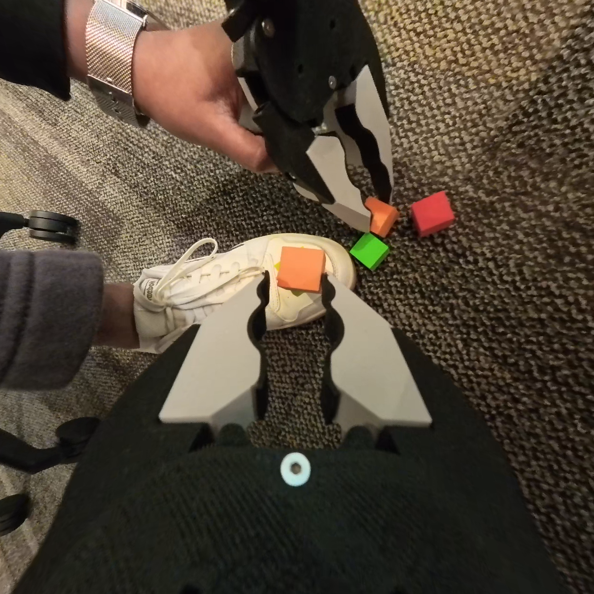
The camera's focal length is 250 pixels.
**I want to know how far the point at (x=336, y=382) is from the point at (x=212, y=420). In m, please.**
0.035 meters

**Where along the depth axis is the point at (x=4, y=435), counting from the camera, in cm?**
37.0 centimeters

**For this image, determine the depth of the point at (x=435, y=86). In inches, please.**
9.0 inches

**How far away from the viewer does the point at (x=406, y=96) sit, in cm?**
23.8 centimeters

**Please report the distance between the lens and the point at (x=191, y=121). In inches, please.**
6.2 inches

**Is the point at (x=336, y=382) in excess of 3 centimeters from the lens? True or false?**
True

